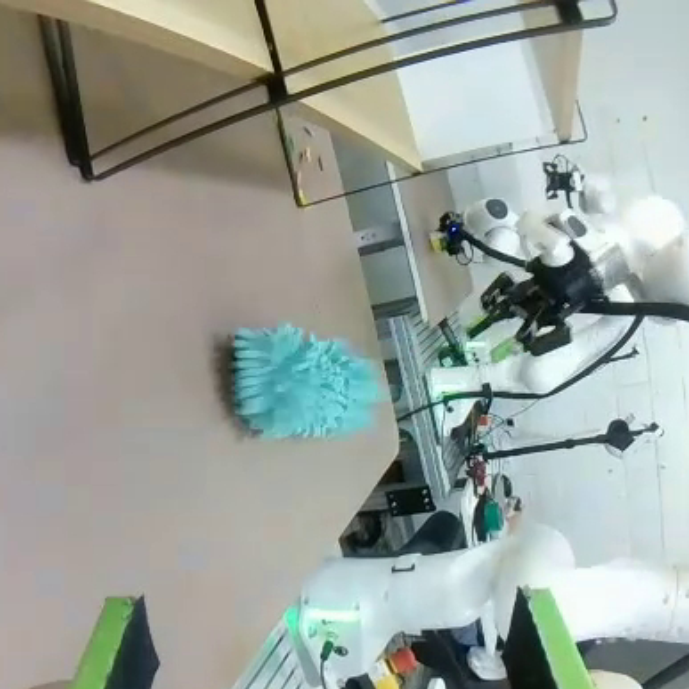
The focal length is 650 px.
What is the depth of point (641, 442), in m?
3.220
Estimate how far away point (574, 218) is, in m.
0.757
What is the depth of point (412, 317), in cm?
191.7
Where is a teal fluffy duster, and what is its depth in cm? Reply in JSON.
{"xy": [303, 383], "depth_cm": 58.7}
